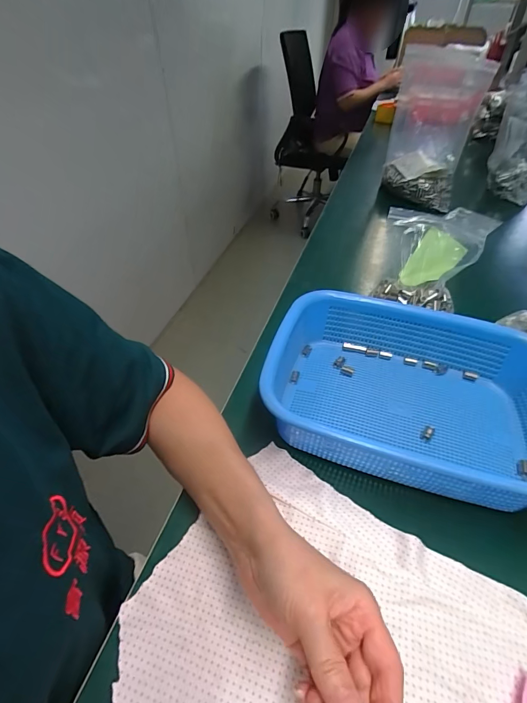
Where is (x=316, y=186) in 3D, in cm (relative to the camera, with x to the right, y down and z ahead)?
(36.1, -112.3, 249.6)

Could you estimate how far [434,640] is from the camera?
0.263m

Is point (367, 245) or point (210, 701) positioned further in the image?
point (367, 245)

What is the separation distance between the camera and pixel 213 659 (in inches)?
9.96

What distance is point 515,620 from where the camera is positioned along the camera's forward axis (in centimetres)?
27.3

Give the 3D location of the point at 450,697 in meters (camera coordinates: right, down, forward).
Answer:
(0.124, 0.229, 0.242)

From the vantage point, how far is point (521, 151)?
2.715 feet

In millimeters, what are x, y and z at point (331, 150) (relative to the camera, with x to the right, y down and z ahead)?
(399, -1171, 2132)

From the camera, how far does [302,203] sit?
2.674 meters

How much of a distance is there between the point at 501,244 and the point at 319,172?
1.207m

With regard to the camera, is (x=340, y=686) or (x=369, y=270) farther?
(x=369, y=270)

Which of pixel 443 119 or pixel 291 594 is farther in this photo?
pixel 443 119

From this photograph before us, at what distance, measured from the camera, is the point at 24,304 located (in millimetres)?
223

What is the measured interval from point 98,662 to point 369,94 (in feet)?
7.577

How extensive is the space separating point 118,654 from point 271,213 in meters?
2.737

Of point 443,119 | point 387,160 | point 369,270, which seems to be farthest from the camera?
point 443,119

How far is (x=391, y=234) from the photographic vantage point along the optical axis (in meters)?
0.572

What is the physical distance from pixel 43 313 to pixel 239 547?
205 millimetres

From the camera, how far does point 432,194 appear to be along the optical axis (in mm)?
796

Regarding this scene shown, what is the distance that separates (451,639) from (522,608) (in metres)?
0.063

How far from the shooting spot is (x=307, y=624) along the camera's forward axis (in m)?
0.205

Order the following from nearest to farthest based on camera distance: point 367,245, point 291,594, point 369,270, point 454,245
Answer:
point 291,594, point 454,245, point 369,270, point 367,245

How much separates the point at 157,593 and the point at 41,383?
0.596 feet
